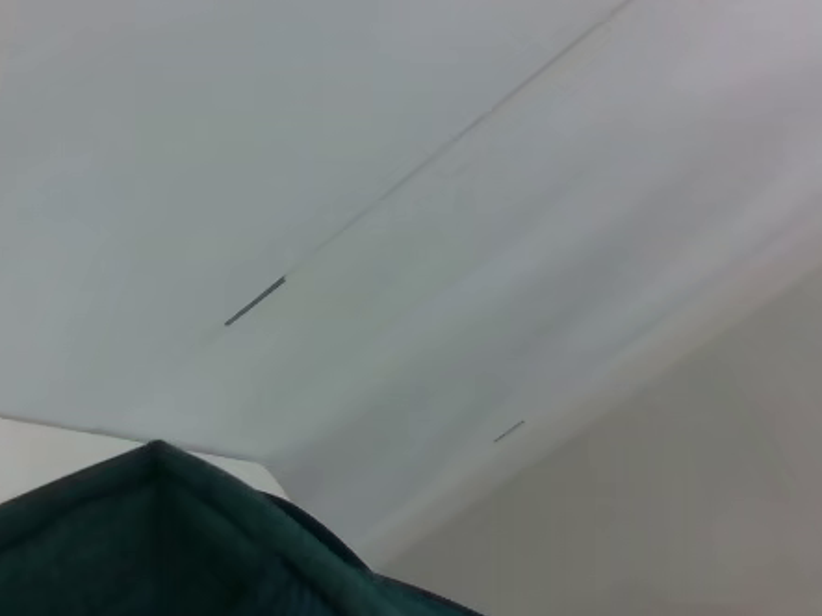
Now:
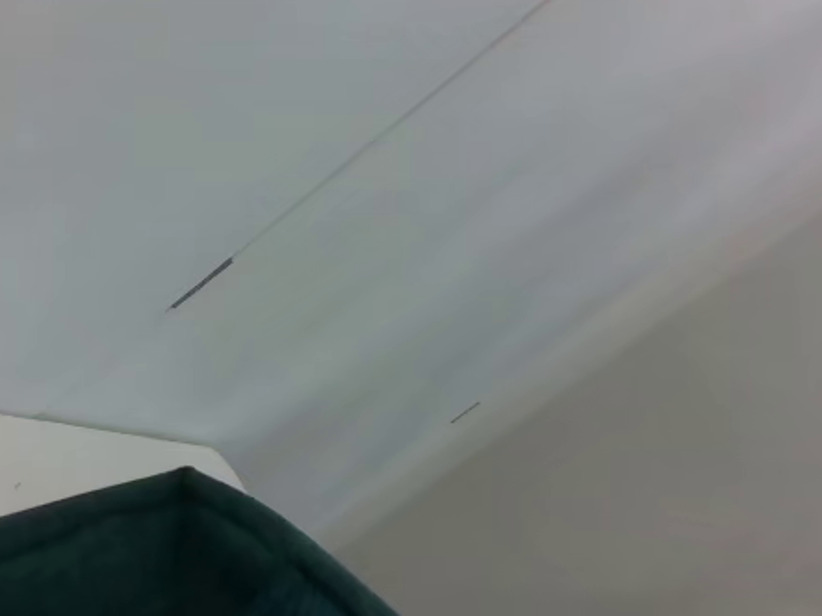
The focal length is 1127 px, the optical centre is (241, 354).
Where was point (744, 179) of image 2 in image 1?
[794, 198]
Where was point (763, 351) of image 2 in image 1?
[813, 371]
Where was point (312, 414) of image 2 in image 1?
[358, 431]
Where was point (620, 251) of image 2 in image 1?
[668, 270]
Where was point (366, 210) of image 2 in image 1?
[416, 230]
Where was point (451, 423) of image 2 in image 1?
[496, 442]
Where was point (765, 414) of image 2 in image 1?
[815, 435]
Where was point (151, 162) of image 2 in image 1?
[209, 184]
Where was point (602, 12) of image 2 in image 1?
[652, 35]
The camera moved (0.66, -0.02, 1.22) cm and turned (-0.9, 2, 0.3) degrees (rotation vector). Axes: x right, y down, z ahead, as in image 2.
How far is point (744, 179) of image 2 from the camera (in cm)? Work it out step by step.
Match in image 1: (794, 198)
Lens distortion: small
With the camera's turn undone = (794, 198) rotated by (0.9, -2, -0.3) degrees = (746, 180)
Shift in x = 746 - 744 = 2 px, too small to triangulate
Depth ~ 109.5 cm
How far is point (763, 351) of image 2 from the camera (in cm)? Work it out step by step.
Match in image 1: (813, 371)
Lens distortion: small
With the camera's turn undone = (813, 371) rotated by (0.9, -2, -0.3) degrees = (764, 350)
Shift in x = 764 - 763 = 1 px, too small to triangulate
Depth ~ 155.6 cm
